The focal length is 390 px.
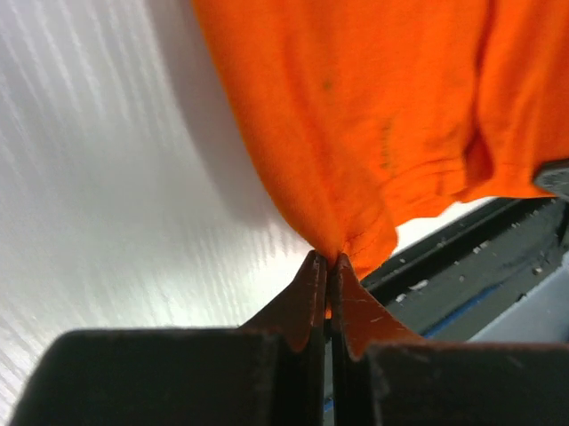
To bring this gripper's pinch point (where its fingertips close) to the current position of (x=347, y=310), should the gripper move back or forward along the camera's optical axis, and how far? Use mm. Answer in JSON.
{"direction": "back", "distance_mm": 60}

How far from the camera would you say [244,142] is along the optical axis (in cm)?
13.7

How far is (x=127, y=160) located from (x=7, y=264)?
0.151 feet

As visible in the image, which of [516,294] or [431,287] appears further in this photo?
[516,294]

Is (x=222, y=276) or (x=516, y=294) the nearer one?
(x=222, y=276)

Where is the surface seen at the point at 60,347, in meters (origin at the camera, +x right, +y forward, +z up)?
(-0.020, 0.036, -0.012)

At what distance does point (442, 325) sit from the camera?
0.30 m

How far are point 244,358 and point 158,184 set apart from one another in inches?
4.29

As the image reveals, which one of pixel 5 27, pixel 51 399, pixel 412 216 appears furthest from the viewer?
pixel 412 216

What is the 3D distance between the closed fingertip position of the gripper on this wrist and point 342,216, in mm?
24

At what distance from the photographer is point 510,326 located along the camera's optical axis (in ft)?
1.28

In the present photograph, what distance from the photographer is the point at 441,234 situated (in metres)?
0.25

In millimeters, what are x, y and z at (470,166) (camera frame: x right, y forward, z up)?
(104, 205, 26)

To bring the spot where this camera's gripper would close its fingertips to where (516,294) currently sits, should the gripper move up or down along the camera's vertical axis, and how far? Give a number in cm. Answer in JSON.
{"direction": "down", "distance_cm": 6.2}

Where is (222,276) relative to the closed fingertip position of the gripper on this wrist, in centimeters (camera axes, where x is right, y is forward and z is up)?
(-4.2, 1.8, -0.8)

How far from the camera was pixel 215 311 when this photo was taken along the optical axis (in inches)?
6.82

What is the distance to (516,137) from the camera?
0.20 meters

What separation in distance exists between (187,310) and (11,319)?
0.190 ft

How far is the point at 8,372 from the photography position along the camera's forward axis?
13.9 cm

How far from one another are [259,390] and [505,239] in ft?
1.03

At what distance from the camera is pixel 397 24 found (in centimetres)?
14.7

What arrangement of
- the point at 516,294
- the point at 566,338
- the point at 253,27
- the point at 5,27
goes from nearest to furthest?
1. the point at 5,27
2. the point at 253,27
3. the point at 516,294
4. the point at 566,338

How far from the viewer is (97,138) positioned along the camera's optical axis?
0.12m

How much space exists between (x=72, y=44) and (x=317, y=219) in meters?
0.09

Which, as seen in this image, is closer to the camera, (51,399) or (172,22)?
(51,399)

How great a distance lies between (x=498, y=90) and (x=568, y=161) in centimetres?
6.3

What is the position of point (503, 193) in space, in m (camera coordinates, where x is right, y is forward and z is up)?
(0.131, 0.217, 0.012)
